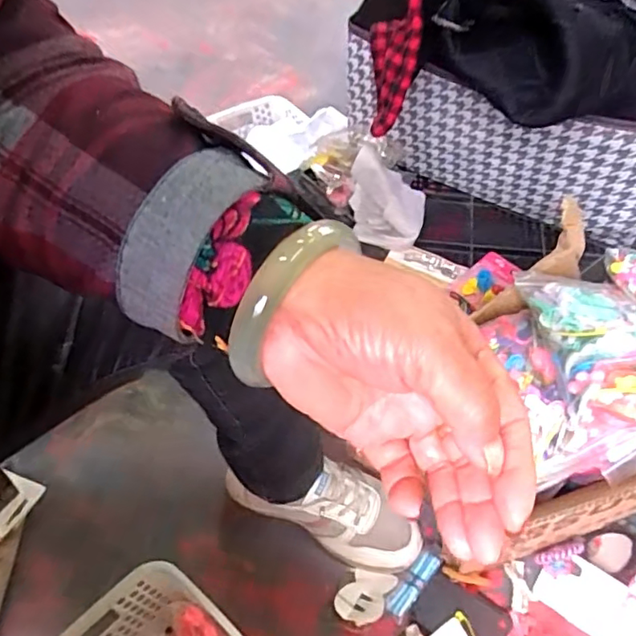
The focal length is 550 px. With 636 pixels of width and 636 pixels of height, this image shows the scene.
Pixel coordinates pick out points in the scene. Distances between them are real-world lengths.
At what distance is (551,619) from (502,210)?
480 mm

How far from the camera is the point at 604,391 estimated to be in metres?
0.373

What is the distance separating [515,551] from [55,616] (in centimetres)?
50.2

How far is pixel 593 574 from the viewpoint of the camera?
1.888 feet

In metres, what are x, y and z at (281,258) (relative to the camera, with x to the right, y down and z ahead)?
(-0.013, -0.023, 0.219)

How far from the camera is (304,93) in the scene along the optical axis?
50.49 inches

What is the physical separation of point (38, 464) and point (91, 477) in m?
0.069

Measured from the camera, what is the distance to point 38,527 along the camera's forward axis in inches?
27.36

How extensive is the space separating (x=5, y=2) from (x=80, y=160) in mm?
98

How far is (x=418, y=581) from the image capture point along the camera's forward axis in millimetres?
605

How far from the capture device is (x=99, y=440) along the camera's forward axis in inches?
30.02

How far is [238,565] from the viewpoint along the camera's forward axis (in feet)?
2.156

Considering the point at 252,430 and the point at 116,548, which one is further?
the point at 116,548

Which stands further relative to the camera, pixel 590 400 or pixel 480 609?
pixel 480 609

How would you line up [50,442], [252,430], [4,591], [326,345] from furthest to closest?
[50,442], [4,591], [252,430], [326,345]

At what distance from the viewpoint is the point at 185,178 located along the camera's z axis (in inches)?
8.78

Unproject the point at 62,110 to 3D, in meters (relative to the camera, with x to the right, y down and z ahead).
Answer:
(-0.104, -0.087, 0.247)

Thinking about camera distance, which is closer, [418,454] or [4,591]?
[418,454]

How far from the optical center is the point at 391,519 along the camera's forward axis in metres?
0.616

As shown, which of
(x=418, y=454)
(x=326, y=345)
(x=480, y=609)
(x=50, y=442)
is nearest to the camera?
(x=326, y=345)

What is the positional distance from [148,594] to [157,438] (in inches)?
8.50

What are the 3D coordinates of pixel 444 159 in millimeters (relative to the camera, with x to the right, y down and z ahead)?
(161, -199, 674)
